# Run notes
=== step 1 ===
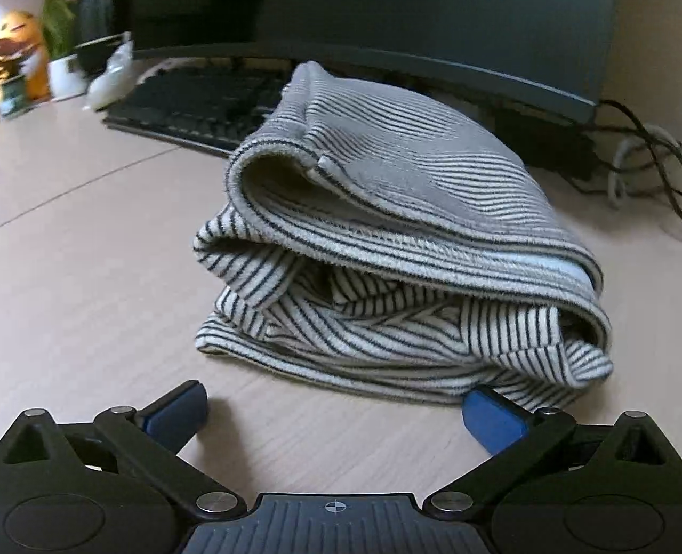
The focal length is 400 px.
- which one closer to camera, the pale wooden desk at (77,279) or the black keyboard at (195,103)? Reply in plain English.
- The pale wooden desk is in front.
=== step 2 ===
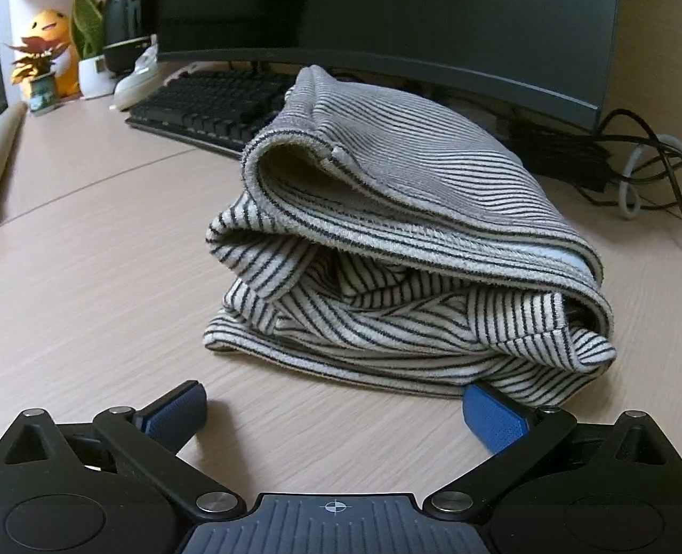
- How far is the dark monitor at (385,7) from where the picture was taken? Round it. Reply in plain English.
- 26 centimetres.
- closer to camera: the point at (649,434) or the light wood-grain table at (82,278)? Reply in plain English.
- The point at (649,434).
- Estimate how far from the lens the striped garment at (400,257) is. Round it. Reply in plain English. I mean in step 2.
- 11 centimetres.
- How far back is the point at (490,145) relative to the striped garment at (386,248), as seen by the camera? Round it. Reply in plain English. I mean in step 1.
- Around 7 centimetres deeper.
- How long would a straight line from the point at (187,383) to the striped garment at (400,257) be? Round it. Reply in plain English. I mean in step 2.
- Close to 8 centimetres.
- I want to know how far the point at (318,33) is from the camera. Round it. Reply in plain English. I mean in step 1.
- The depth is 29 centimetres.
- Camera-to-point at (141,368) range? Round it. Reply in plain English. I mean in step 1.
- Depth: 16 centimetres.
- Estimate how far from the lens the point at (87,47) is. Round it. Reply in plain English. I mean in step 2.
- The depth is 81 centimetres.
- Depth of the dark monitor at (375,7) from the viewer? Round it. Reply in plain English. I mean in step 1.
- I'd estimate 25 centimetres.
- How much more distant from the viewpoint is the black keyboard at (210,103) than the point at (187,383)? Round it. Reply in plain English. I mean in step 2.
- By about 29 centimetres.
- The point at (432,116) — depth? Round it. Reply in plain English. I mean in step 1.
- Maybe 18 centimetres.
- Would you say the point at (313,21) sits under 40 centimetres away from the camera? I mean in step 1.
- yes
